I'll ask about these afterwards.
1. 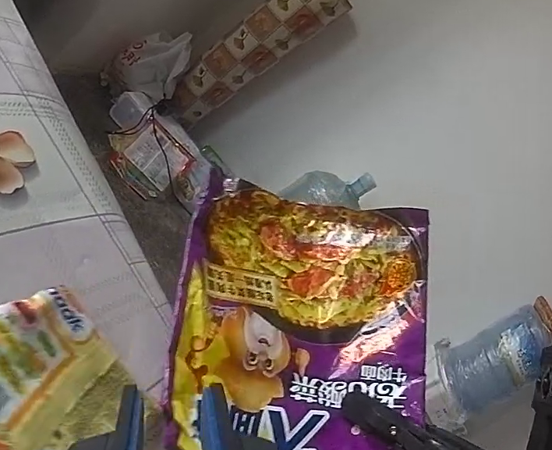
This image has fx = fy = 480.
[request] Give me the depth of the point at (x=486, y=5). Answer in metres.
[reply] 1.453 m
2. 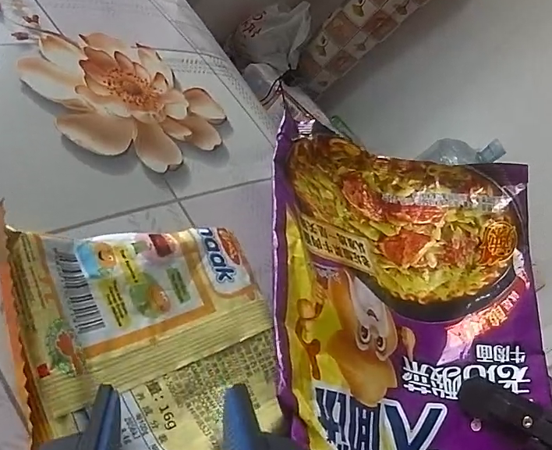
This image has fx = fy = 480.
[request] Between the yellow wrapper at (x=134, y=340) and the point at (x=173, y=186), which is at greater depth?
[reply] the point at (x=173, y=186)
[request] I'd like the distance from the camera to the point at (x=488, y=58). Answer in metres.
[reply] 1.448 m
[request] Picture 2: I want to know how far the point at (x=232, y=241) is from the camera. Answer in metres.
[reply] 0.206 m
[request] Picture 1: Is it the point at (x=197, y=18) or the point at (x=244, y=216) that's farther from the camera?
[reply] the point at (x=197, y=18)
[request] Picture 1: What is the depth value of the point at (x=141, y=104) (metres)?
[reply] 1.366 m
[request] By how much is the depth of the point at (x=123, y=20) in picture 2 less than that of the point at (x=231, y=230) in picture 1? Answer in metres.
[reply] 0.045 m
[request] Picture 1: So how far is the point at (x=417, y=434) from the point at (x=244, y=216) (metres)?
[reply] 0.176 m
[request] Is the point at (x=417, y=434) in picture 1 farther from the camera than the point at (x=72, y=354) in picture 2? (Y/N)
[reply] Y
